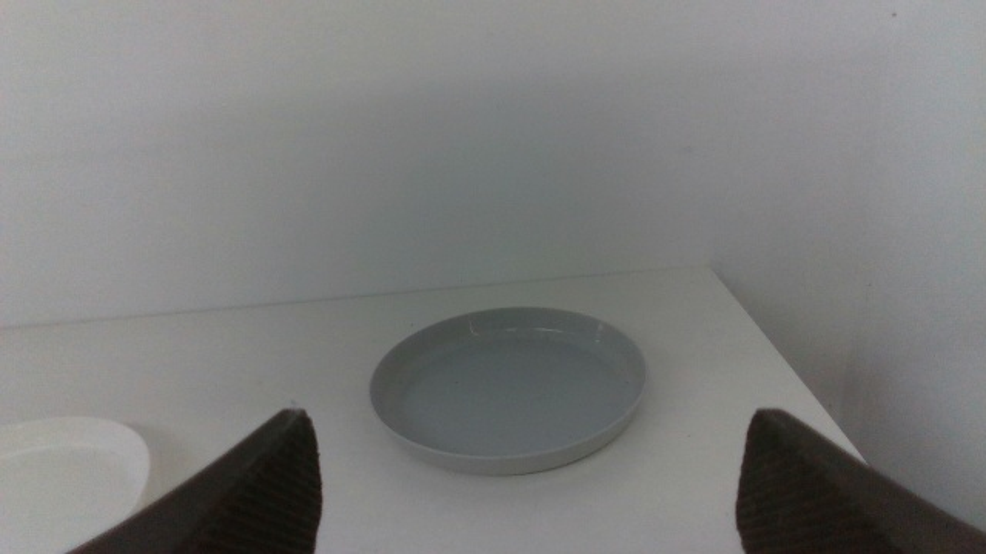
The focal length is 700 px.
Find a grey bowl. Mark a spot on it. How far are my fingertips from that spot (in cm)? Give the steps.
Where the fingertips would meet: at (532, 461), depth ≈ 11.9 cm
Grey bowl: at (509, 382), depth ≈ 49.3 cm
Ahead = object depth - fingertip depth = 49.3 - 11.9 = 37.4 cm
Right of the fingertips ≈ 0.5 cm
Down from the fingertips ≈ 4.4 cm
Straight-line distance = √(ahead² + right² + down²) = √(37.4² + 0.5² + 4.4²) = 37.7 cm
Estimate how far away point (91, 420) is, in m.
0.455
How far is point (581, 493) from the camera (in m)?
0.395
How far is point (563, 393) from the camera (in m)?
0.477
